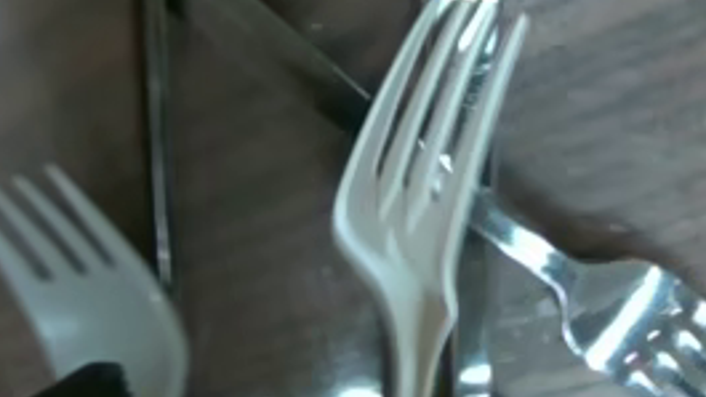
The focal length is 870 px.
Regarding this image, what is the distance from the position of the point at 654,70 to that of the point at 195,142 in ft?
0.30

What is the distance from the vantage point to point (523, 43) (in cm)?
16.2

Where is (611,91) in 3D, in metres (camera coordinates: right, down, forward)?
(0.051, -0.021, 0.164)

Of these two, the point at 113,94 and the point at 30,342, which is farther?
the point at 30,342

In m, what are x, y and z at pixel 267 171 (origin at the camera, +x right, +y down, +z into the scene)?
(-0.016, -0.006, 0.174)

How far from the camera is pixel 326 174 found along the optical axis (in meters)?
0.17

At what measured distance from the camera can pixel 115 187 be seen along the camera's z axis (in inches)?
6.97

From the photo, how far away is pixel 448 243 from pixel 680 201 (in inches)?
1.93

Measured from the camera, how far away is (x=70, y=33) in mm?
166

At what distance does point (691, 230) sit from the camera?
17.4 cm

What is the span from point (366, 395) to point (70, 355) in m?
0.06

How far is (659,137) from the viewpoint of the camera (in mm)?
167

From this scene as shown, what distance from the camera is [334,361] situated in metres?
0.19

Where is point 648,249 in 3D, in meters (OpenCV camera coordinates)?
(0.062, 0.011, 0.176)

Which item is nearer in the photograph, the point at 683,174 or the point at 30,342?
the point at 683,174

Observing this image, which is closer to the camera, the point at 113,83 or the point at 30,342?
the point at 113,83

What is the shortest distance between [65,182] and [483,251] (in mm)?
83

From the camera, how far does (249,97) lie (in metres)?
0.17

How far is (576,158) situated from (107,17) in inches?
3.66

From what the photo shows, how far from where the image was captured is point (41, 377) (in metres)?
0.19

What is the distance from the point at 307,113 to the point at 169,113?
2.6cm
